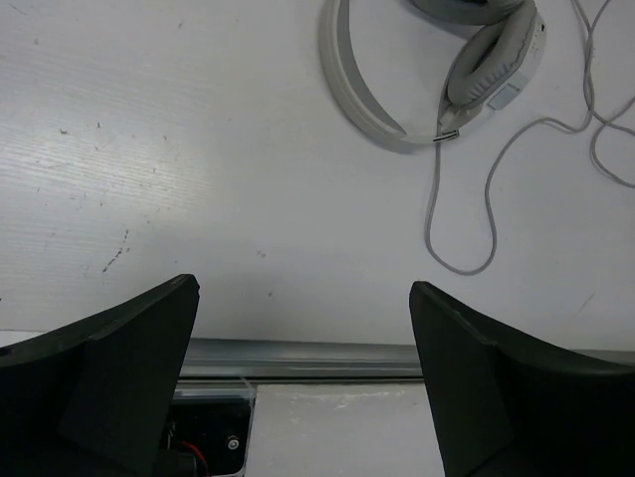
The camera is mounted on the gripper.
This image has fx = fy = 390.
Operator: From this vantage point, how far off is the point at <253, 410>?
Robot: 373 mm
Operator: From this vantage point, how far off is the point at <53, 187>?
Robot: 306 mm
Operator: From this vantage point, how far off is the point at <333, 254>?
Robot: 398 mm
Operator: From this vantage point, how far off is the point at <616, 343>?
Robot: 577 mm
Operator: From this vantage point, how far off is the point at <282, 155>?
Robot: 371 mm
